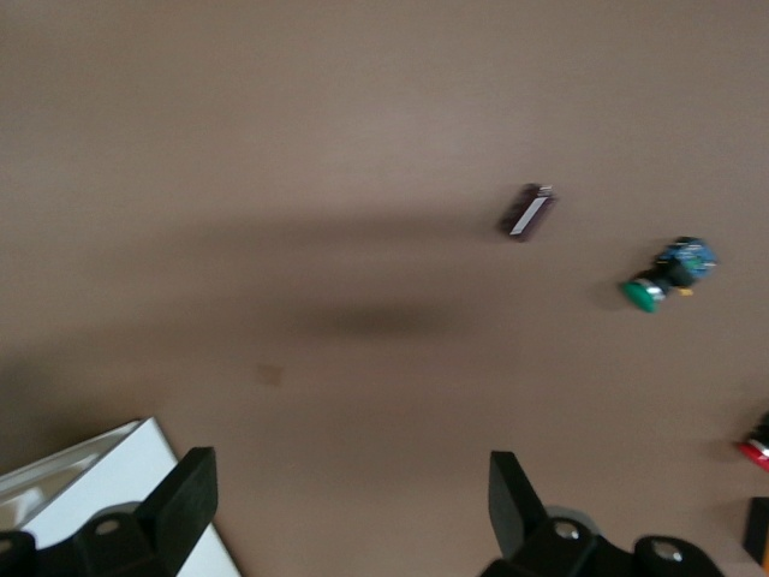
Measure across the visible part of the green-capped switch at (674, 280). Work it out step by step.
True size ≈ 4.6 cm
Edges: (655, 257), (686, 295)
Apparent size = √((686 - 655)² + (295 - 257)²) = 49 px
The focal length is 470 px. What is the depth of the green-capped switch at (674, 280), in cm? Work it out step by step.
Distance = focal length · true size / apparent size = 470 · 4.6 / 49 = 44.1 cm
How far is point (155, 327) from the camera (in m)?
0.501
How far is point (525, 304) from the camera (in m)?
0.480
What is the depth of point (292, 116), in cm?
44.5
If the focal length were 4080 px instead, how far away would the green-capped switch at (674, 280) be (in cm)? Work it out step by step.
Distance = focal length · true size / apparent size = 4080 · 4.6 / 49 = 383.0 cm
